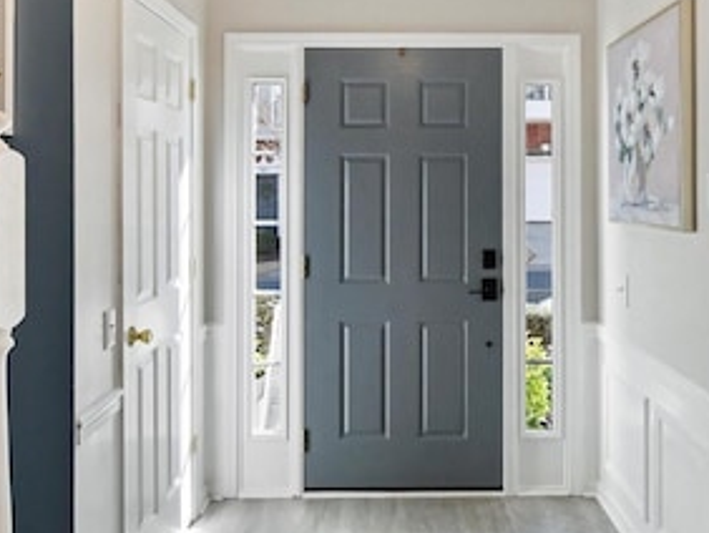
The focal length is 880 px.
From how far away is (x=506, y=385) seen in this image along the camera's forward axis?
3.85m

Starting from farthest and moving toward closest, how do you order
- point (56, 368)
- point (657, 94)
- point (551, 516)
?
point (551, 516) → point (657, 94) → point (56, 368)

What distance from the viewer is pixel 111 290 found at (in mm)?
2577

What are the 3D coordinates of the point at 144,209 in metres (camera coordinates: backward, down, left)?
(-2.87, -0.19, 0.67)

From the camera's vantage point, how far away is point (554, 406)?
3.85 meters

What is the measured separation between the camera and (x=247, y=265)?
382cm

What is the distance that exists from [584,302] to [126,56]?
2.14m

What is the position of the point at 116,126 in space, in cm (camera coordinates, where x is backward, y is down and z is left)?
(-256, -41, 68)

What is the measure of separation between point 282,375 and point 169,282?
844 mm

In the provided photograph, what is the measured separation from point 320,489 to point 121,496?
1.39 metres

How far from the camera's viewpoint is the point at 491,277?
3.82 meters

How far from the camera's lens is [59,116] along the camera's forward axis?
2216 millimetres

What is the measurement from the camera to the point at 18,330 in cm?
225

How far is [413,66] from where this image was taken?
3737 mm

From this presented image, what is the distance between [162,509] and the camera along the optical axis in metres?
3.20

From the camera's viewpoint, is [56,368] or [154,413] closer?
[56,368]

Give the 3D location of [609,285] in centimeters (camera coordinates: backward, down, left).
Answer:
(-359, 7, -105)

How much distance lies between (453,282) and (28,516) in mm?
2027

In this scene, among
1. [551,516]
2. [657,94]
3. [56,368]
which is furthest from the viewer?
[551,516]

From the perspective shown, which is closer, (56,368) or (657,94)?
(56,368)

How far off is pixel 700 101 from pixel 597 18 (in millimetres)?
1260

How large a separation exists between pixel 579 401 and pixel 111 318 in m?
2.09
